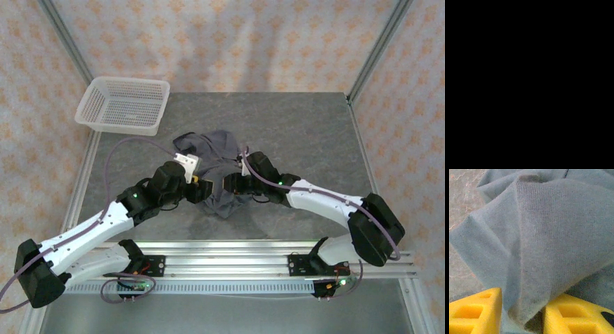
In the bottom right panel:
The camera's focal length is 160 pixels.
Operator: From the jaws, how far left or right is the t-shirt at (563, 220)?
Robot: right by 0.019 m
